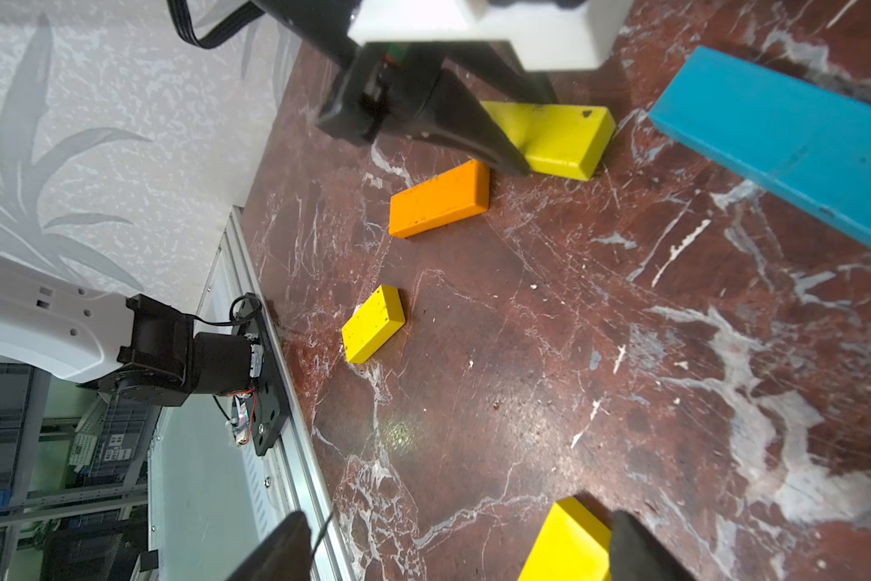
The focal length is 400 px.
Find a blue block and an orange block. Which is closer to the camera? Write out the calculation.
Blue block: pixel (855, 163), depth ≈ 12.1 cm
Orange block: pixel (451, 198), depth ≈ 25.3 cm
Depths: 12.1 < 25.3
Closer: blue block
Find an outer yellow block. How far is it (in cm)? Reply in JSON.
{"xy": [377, 320], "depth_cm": 29.0}
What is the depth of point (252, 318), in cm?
48.7
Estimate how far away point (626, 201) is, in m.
0.185
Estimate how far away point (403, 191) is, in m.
0.291
